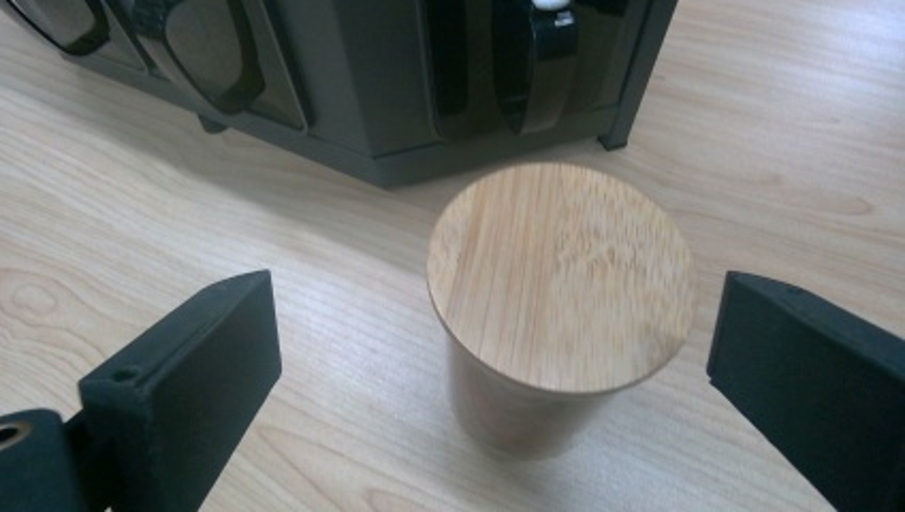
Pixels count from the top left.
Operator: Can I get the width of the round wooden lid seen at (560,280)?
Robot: The round wooden lid seen at (560,280) has a width of 5.8 centimeters.
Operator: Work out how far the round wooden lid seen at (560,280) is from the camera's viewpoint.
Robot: The distance between the lens and the round wooden lid seen at (560,280) is 10.2 centimeters.
